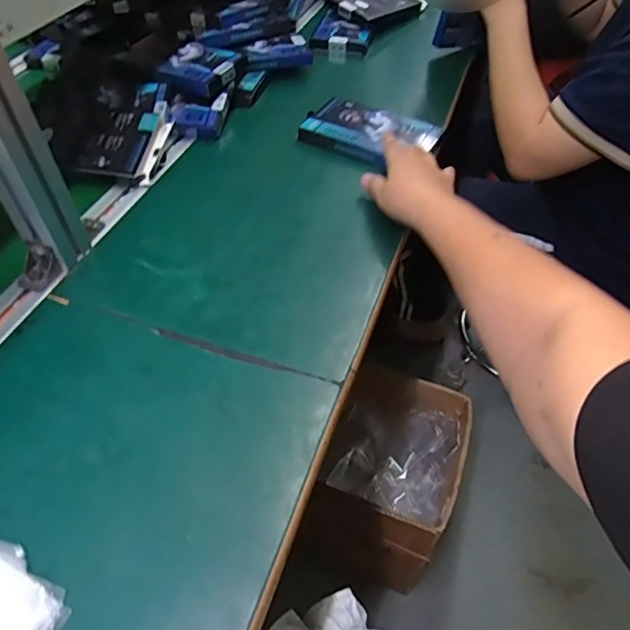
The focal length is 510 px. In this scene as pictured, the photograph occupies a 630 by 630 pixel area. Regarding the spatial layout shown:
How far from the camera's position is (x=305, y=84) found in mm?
766

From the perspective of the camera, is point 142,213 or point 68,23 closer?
point 142,213

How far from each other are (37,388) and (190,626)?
9.05 inches

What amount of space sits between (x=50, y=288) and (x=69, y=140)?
0.730 ft

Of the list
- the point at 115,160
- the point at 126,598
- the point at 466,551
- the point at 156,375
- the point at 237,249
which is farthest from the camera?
the point at 466,551

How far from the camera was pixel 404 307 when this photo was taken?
1252 millimetres

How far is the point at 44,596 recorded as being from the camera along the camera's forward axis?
0.314m

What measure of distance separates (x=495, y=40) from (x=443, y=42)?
0.121 meters

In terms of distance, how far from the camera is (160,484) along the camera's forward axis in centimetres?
36.9

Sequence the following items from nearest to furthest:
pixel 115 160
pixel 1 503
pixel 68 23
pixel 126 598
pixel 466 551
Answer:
pixel 126 598
pixel 1 503
pixel 115 160
pixel 68 23
pixel 466 551

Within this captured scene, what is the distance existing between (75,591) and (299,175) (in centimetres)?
46.0

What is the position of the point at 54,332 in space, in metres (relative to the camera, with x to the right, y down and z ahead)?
(-0.234, 0.016, 0.456)

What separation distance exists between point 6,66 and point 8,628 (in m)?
0.382

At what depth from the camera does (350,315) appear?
46.6 cm

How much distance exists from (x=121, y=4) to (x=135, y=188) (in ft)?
1.382

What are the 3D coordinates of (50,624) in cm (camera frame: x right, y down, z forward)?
(-16.1, 18.7, 31.0)

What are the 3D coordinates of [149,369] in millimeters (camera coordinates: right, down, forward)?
(-140, 46, 429)

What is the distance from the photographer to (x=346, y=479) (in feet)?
2.827

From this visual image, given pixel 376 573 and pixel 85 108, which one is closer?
pixel 85 108

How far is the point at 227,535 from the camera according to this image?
0.344 m

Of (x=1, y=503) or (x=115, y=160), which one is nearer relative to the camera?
(x=1, y=503)

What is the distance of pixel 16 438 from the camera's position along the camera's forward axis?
0.393 metres

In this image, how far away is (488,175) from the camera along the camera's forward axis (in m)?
0.951
